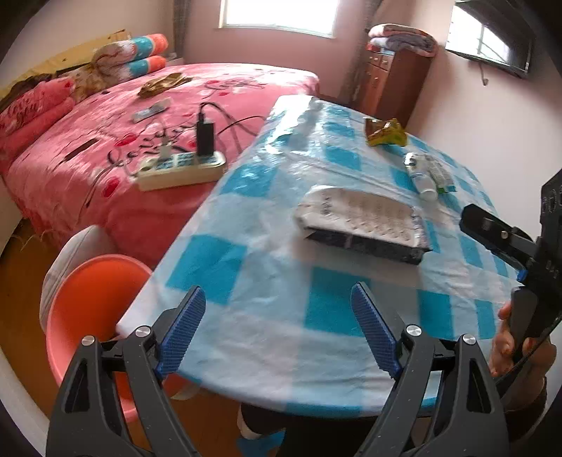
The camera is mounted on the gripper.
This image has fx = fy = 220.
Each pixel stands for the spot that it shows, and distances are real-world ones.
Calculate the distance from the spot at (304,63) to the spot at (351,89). 65.3 cm.
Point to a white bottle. (421,175)
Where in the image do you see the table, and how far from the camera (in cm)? (245,316), 14.3 cm
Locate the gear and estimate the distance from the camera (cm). No gear in view, so I can't say.
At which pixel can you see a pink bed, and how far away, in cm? (147,116), 59.1 cm
